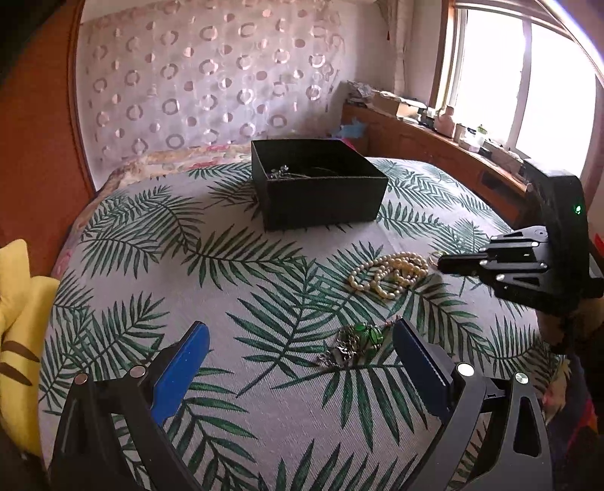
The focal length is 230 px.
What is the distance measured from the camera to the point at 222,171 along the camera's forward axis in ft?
1.072

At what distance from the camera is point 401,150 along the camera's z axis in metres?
1.496

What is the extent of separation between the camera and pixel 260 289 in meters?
0.178

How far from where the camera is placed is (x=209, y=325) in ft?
0.495

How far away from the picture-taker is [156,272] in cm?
17.7

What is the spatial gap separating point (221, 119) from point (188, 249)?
1957mm

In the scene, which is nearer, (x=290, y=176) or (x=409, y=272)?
(x=409, y=272)

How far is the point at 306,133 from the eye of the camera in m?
2.005

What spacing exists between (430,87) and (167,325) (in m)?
2.304

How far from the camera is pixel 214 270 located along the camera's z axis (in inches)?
7.35

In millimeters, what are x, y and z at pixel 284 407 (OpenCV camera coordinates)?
(-11, 89, 117)

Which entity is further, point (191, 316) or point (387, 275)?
point (387, 275)

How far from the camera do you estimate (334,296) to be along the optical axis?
17.9cm

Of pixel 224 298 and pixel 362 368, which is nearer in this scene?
pixel 362 368

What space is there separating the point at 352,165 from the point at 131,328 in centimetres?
29.9

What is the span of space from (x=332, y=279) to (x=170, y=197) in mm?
234

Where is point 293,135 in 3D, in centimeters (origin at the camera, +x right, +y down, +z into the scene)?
(-8.3, -114.4, 198.2)
